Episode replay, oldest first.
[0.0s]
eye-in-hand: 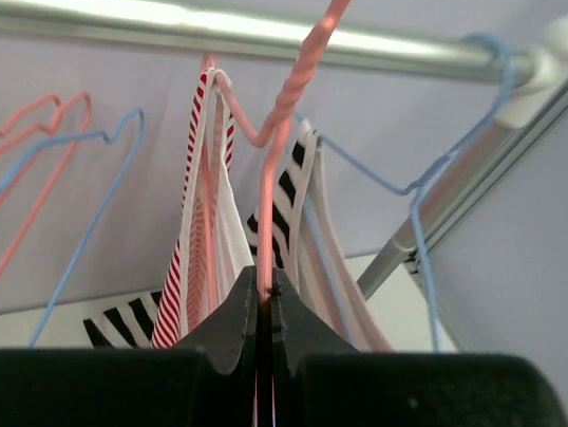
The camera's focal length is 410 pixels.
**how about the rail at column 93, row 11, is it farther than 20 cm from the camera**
No.

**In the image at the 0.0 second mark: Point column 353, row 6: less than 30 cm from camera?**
No.

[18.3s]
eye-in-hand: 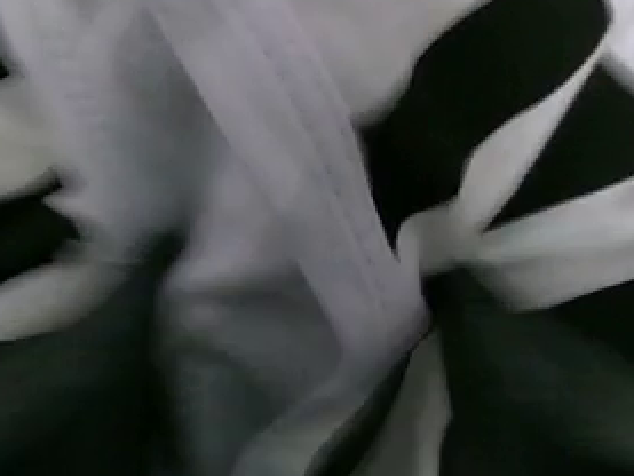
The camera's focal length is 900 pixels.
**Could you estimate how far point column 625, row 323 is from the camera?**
14.8 cm.

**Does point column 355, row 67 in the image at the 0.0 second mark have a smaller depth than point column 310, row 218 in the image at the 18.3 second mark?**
No.

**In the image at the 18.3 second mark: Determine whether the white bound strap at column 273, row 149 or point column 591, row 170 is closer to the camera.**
The white bound strap at column 273, row 149.

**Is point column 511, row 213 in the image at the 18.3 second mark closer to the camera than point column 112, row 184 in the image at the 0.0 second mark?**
Yes.

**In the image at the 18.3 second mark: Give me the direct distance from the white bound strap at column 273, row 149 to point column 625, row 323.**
7.0 cm.

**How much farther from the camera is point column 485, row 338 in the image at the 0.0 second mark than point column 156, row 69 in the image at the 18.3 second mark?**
67.5 cm.

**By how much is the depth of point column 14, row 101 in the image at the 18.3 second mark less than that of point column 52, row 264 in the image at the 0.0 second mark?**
37.4 cm.

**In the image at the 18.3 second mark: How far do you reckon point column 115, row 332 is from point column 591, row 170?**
7.8 cm.

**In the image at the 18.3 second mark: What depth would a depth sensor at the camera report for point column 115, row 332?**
10.7 cm.

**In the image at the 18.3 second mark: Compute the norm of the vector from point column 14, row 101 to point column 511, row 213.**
8.0 cm.

